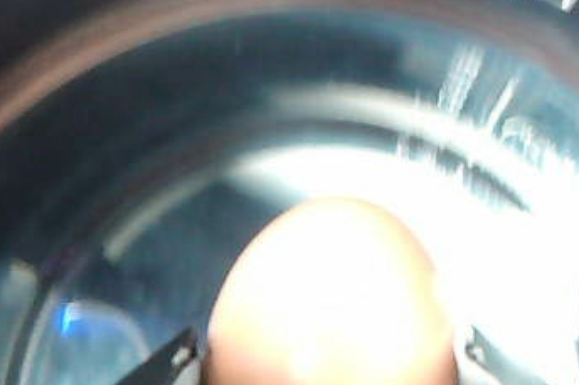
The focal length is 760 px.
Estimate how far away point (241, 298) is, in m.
0.12
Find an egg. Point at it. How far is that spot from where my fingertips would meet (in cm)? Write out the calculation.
Where the fingertips would meet: pixel (329, 347), depth ≈ 13.4 cm
Egg: pixel (329, 367), depth ≈ 10.6 cm
Forward = object depth − fingertip depth = 10.6 − 13.4 = -2.8 cm
Right of the fingertips ≈ 0.0 cm
Down from the fingertips ≈ -0.3 cm
Straight-line distance = √(forward² + right² + down²) = √((-2.8)² + 0.0² + (-0.3)²) = 2.8 cm
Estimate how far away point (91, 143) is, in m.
0.18
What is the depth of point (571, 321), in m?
0.18
